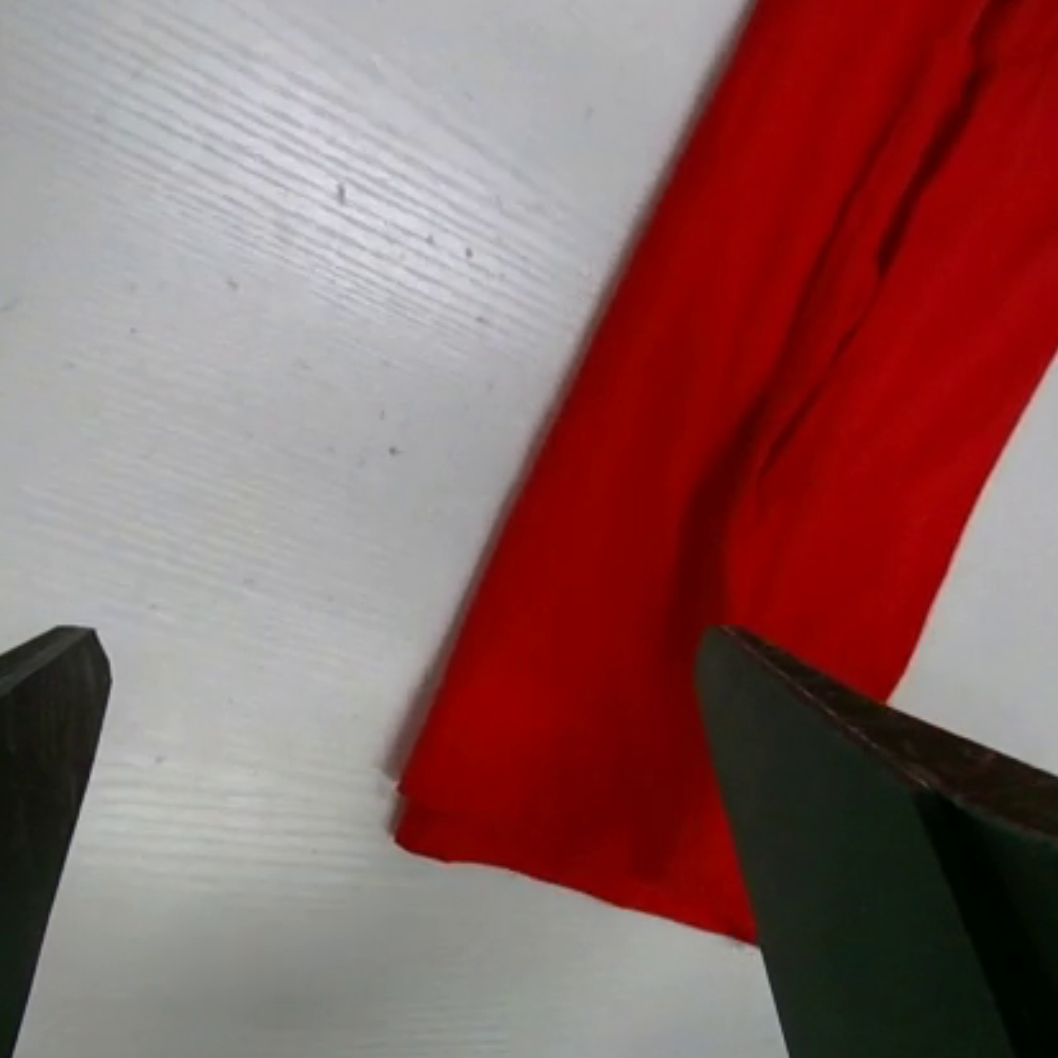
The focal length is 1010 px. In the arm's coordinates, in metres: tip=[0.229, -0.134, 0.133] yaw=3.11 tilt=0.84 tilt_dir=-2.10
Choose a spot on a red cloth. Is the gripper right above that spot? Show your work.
Red cloth: pixel (944, 111)
Where the gripper would land: (177, 520)
Offset right in the image ~ 0.300 m
Offset up in the image ~ 0.134 m
Image right, in the arm's axes = (cos(yaw), sin(yaw)) = (cos(3.11), sin(3.11)) = (-1.000, 0.032)
Image up, in the arm's axes = (-sin(yaw), cos(yaw)) = (-0.032, -1.000)
Move = offset right * image right + offset up * image up = 0.300 * (-1.000, 0.032) + 0.134 * (-0.032, -1.000) = (-0.304, -0.124) m
Target = tip + move = (0.229, -0.134) + (-0.304, -0.124) = (-0.075, -0.258) m
Distance to move = sqrt((-0.304)**2 + (-0.124)**2) = 0.328 m
Lined up (within 0.02 m)? 0.328 >= 0.02, so no
